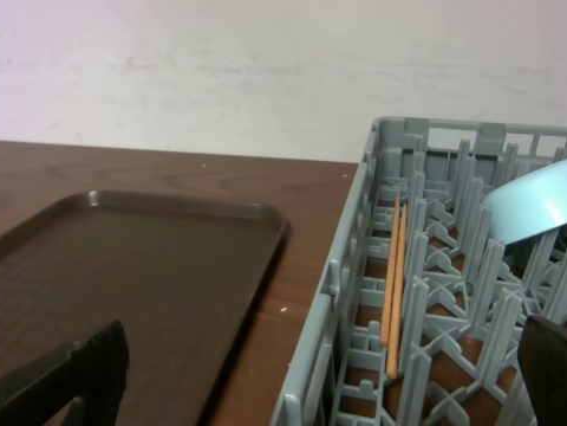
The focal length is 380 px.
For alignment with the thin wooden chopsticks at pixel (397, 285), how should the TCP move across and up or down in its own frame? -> Right 6.1 cm and down 12.4 cm
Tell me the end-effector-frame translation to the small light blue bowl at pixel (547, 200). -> Right 17.4 cm, down 4.6 cm and forward 20.7 cm
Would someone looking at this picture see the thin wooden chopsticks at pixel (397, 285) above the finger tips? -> Yes
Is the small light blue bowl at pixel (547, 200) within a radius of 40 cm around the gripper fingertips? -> Yes
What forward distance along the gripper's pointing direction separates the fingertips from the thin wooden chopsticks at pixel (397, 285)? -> Approx. 20.2 cm
